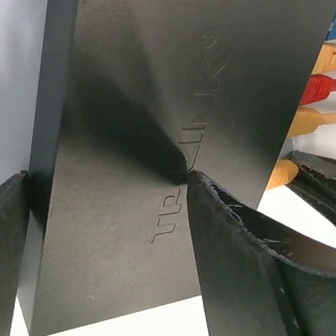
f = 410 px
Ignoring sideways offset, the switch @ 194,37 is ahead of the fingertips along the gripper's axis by 1.9 cm.
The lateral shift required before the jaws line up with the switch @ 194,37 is 2.6 cm right.
